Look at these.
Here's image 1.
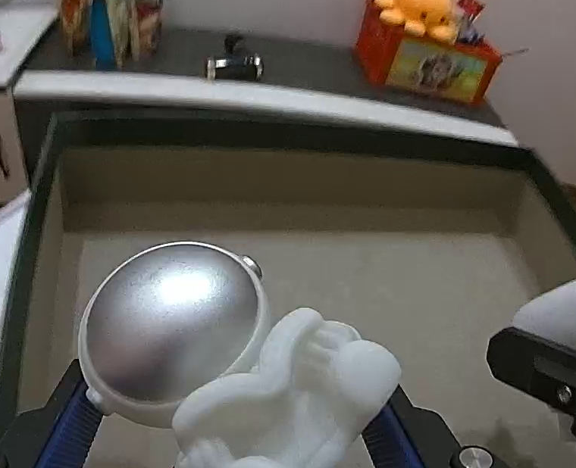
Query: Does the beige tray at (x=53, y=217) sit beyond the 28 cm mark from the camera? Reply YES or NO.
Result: NO
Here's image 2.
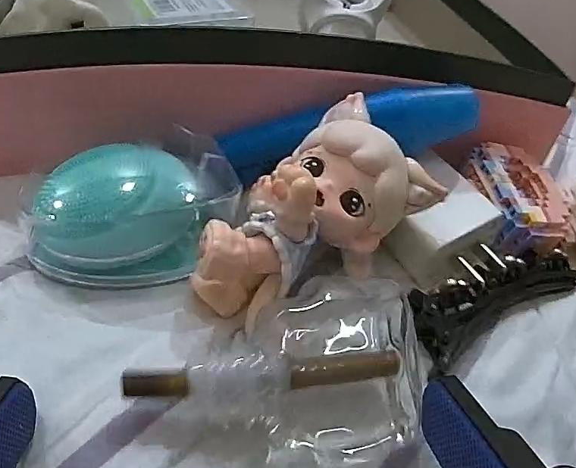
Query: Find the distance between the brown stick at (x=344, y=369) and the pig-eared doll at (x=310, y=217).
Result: Roughly 4.2 cm in a straight line.
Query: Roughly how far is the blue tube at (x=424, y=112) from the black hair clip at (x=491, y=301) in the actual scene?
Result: My estimate is 7.0 cm.
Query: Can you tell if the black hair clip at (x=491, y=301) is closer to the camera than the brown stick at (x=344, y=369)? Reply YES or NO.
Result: NO
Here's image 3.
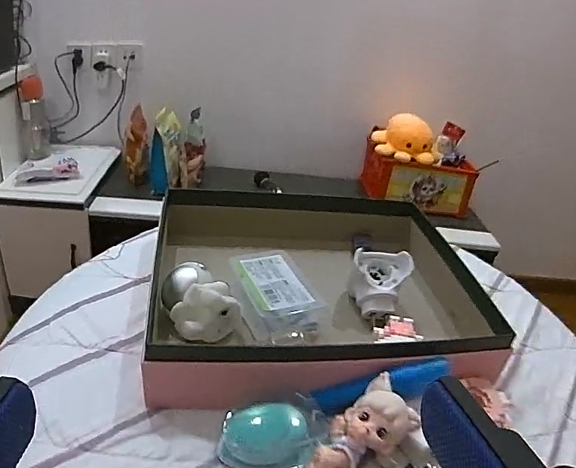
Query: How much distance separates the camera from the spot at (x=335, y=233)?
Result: Somewhere near 52.0 cm.
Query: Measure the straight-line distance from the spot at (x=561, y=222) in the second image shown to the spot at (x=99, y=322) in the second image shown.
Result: ~17.6 cm
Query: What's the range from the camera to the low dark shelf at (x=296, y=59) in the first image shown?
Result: Estimated at 107.8 cm.
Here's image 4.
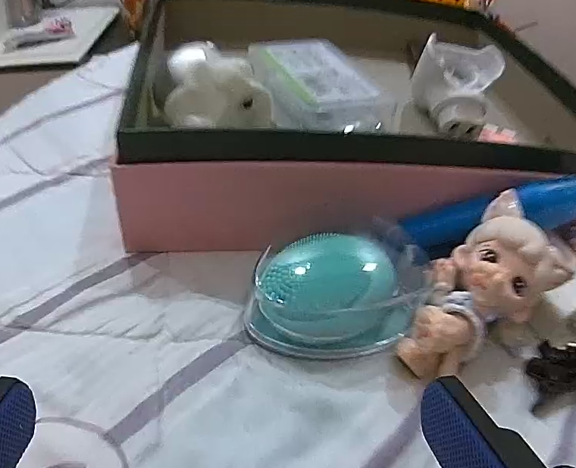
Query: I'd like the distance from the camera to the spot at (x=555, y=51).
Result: Its depth is about 134.2 cm.
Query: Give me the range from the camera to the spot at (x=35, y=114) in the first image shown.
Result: The spot at (x=35, y=114) in the first image shown sits about 84.2 cm away.
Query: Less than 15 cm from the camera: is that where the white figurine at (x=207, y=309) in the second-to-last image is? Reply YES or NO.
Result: NO
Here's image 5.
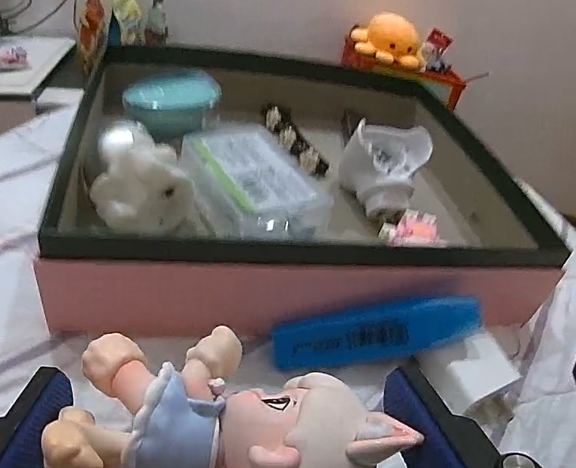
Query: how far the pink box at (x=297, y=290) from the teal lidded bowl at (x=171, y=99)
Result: Straight line: 18.3 cm.
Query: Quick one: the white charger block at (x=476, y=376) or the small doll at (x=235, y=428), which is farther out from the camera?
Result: Looks like the white charger block.
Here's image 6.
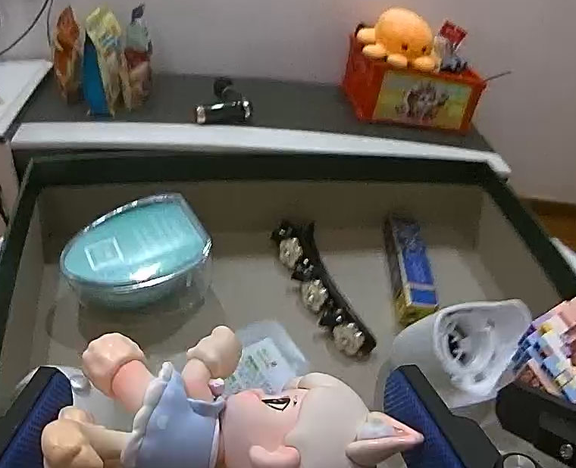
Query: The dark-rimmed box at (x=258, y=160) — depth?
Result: 25.0 cm, roughly.
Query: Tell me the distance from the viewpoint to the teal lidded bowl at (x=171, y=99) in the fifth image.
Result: About 31.2 cm.
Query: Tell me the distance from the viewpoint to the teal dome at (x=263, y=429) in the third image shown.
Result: The depth is 26.9 cm.
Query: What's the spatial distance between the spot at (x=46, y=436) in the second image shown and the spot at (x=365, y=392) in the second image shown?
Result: About 8.3 cm apart.
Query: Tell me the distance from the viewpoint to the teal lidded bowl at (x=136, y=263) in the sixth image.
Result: Close to 20.1 cm.
